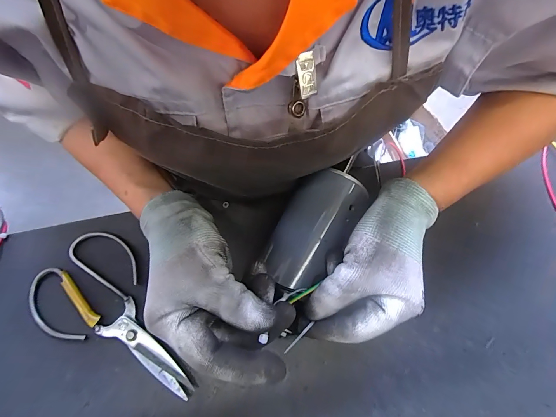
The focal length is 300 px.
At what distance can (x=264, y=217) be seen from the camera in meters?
0.340

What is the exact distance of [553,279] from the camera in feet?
1.146

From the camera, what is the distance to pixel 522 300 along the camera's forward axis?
1.118 feet

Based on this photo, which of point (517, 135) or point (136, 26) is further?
point (517, 135)

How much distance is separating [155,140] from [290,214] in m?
0.155

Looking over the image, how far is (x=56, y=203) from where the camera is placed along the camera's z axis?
1.320 m

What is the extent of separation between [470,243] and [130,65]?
37.7 cm

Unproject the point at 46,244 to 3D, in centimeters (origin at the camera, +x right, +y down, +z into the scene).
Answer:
(-26.1, 4.0, 34.0)

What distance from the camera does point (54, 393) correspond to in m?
0.311

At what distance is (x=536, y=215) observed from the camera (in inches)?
14.66

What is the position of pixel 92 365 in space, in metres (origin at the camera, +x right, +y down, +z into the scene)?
(-0.191, 0.163, 0.312)

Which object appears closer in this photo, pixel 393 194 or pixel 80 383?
pixel 393 194

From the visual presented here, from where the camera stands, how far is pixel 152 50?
0.168 m

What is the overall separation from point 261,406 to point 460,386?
0.202 metres

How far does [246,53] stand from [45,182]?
1.557 meters

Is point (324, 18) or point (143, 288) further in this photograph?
point (143, 288)

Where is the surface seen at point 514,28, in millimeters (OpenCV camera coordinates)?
(129, -98, 165)

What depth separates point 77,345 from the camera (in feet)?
1.035

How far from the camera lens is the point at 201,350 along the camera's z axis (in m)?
0.193

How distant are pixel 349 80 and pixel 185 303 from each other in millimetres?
177

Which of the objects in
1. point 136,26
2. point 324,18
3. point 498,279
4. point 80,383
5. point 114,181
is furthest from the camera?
point 498,279

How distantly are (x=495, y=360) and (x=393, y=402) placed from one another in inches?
4.69

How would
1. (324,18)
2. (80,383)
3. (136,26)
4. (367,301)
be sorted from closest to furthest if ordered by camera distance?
(324,18), (136,26), (367,301), (80,383)
